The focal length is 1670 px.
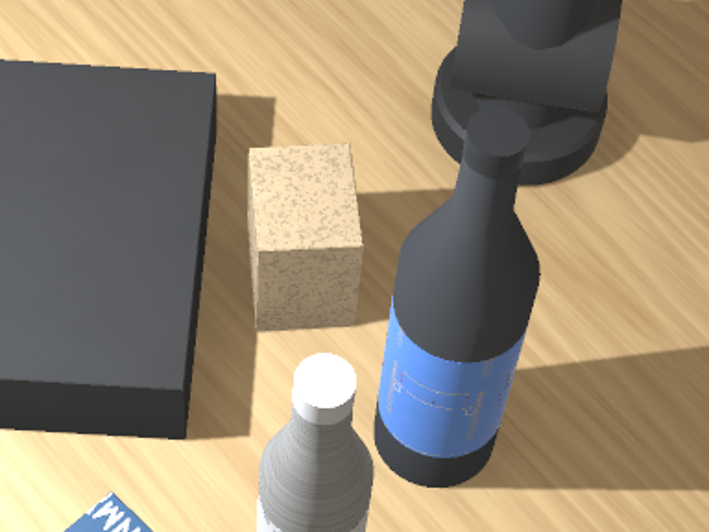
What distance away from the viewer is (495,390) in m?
0.94

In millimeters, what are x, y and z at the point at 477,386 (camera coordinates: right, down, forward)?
(68, 67, 924)

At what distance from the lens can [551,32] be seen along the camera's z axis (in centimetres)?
105.6

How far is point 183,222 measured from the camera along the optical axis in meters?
1.04

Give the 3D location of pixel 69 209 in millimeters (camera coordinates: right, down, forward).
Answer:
(-179, -35, 1045)

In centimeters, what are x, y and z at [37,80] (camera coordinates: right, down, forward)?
(-20.9, -12.3, 110.2)

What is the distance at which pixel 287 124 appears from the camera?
1175mm

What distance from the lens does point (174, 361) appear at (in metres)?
0.99

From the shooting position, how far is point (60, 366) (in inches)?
38.66

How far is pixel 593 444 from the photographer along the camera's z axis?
104.8 cm

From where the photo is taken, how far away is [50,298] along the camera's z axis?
1.01m

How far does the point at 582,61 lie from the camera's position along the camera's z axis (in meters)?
1.07
